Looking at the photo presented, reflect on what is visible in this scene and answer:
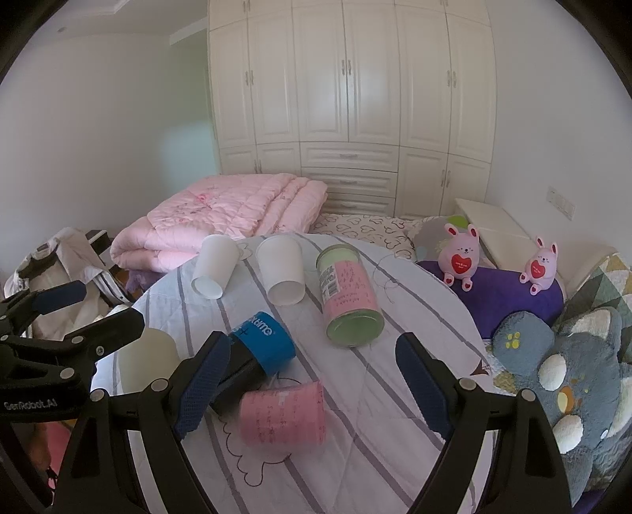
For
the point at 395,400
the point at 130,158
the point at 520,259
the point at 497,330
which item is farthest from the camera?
the point at 130,158

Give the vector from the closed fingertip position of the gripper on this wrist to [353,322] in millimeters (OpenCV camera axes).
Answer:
(44, 19, 124)

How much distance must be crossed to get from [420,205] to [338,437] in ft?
6.401

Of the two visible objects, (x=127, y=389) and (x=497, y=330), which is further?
(x=497, y=330)

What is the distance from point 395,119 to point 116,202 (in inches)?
101.81

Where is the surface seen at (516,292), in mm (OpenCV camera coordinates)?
(592, 61, 515)

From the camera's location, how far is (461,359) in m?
0.242

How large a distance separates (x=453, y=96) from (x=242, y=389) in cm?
203.8

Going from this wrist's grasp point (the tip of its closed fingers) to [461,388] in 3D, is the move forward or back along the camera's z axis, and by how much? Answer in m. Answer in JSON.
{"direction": "back", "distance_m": 0.063}

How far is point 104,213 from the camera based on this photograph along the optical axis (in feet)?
5.427

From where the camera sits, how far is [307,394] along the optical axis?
17.6 centimetres

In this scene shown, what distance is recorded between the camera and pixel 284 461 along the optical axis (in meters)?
0.170

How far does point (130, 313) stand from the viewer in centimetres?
10.5

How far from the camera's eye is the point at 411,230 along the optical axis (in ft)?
4.281

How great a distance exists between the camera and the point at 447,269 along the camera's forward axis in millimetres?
566

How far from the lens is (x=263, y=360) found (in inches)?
8.60

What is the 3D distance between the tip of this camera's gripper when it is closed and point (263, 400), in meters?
0.091

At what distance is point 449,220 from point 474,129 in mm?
955

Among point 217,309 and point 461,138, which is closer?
point 217,309

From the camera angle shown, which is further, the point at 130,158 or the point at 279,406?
the point at 130,158

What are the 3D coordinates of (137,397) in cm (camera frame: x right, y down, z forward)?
(-6.1, 4.4, 6.0)

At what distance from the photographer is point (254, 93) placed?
1570mm

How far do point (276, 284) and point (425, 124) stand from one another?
1793 millimetres

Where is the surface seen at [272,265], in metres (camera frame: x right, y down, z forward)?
(-0.052, -0.008, 0.329)

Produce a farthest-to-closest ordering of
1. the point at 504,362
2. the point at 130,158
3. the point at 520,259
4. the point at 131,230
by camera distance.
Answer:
the point at 130,158 → the point at 131,230 → the point at 520,259 → the point at 504,362

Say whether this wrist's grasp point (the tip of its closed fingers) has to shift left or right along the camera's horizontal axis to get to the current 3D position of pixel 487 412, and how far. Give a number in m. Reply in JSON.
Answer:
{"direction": "right", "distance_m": 0.056}

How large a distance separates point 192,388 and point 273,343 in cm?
15.8
